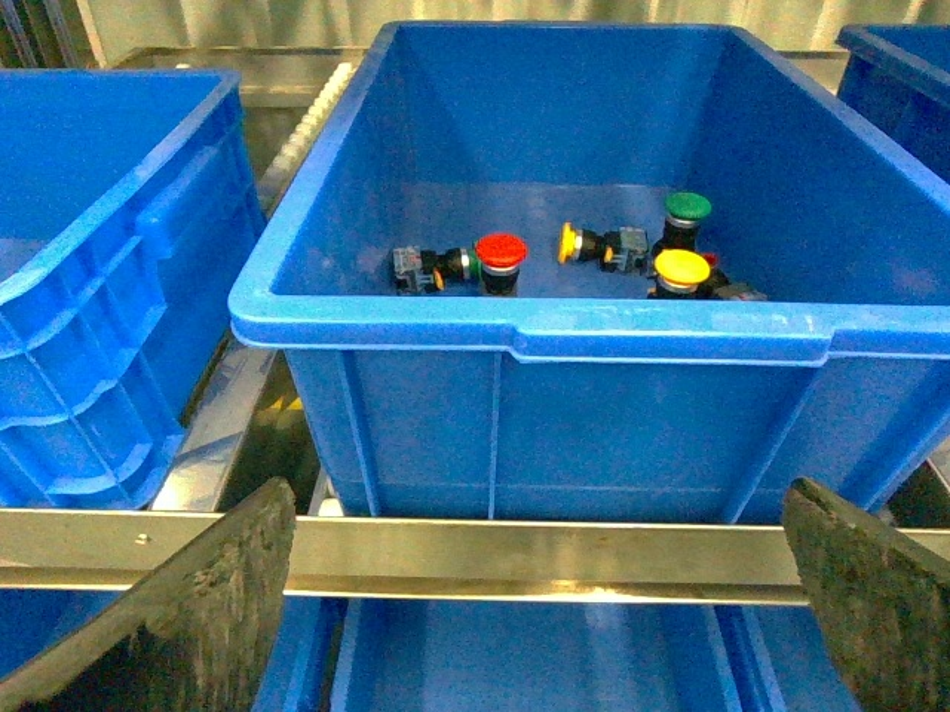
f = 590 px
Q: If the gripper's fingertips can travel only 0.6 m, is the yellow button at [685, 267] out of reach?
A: no
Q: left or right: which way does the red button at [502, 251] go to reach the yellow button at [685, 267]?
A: right
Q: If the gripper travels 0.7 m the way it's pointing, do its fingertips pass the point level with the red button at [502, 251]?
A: yes
